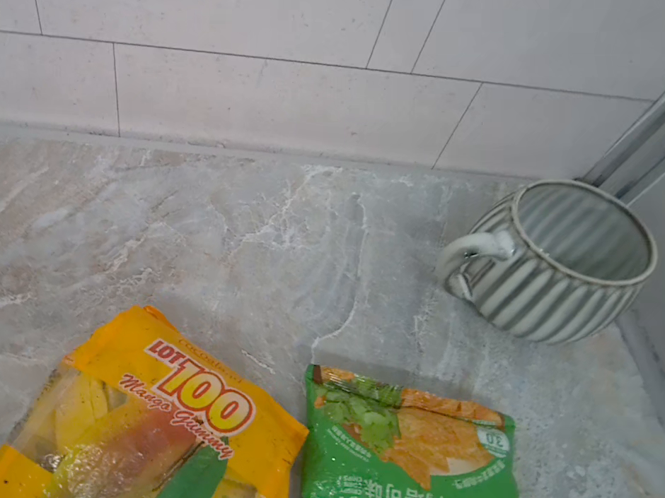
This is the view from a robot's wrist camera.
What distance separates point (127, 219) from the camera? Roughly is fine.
36 cm
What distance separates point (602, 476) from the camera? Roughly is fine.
36 cm
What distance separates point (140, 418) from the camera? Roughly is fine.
22 cm
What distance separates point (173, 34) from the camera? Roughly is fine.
37 cm
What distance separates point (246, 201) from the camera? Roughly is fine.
41 cm
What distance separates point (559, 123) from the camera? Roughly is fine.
50 cm
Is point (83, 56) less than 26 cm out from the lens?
No
